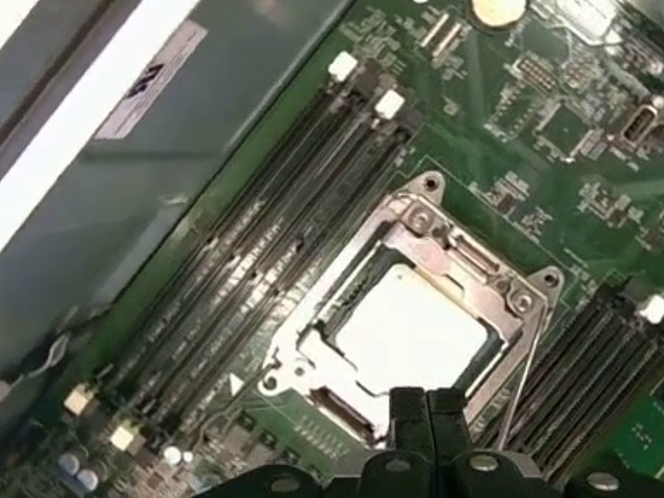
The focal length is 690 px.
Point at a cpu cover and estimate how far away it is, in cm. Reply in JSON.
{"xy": [491, 282], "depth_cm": 24.8}
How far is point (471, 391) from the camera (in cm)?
24.4
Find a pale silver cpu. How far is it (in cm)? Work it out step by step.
Location: (407, 329)
Opposite edges: (358, 304), (456, 380)
Size in pixels = √((456 − 358)² + (380 − 304)²) = 124 px
Physical size ≈ 4.4 cm
Distance from the camera = focal length × physical size ÷ size in pixels = 690 × 4.4 ÷ 124 = 24.5 cm
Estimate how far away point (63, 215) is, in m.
0.152
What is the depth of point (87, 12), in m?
0.100
